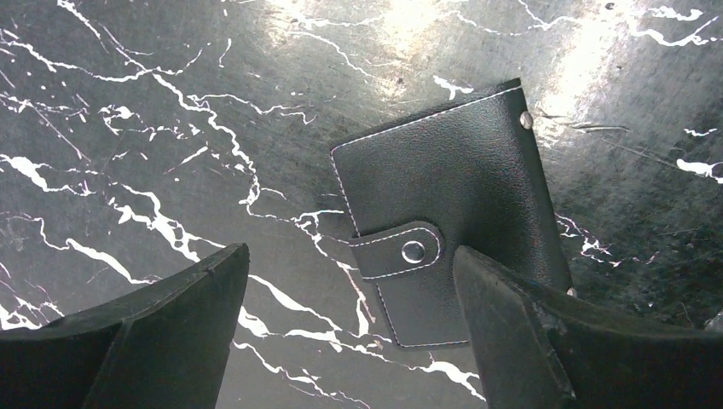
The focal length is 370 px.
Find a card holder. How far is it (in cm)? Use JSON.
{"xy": [440, 175], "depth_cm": 14.5}
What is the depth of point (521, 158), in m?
0.136
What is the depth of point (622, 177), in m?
0.141
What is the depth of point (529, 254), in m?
0.144
